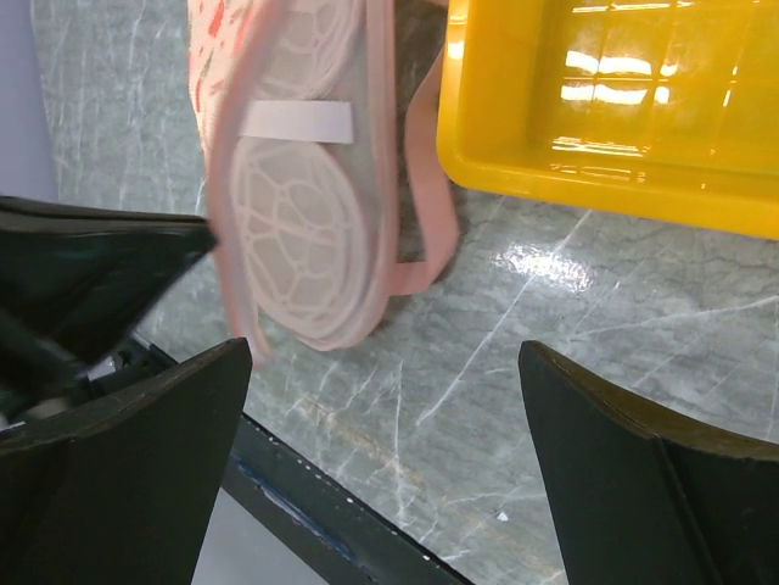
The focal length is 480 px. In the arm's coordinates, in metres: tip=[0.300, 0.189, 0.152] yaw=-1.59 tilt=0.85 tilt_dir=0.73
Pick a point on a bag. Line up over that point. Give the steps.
Bag: pixel (304, 207)
Where the gripper would land: (552, 265)
Offset right in the picture ≈ -0.150 m
Offset up in the picture ≈ 0.023 m
Picture right, in the arm's axes = (cos(yaw), sin(yaw)) = (cos(-1.59), sin(-1.59)) = (-0.019, -1.000)
Picture up, in the arm's axes = (-sin(yaw), cos(yaw)) = (1.000, -0.019)
Move = offset right × picture right + offset up × picture up = -0.150 × (-0.019, -1.000) + 0.023 × (1.000, -0.019) = (0.026, 0.150) m
New position = tip + move = (0.300, 0.189) + (0.026, 0.150) = (0.326, 0.339) m
Distance to move = √(0.026² + 0.150²) = 0.152 m
Already lined up (within 0.02 m)? 0.152 ≥ 0.02, so no
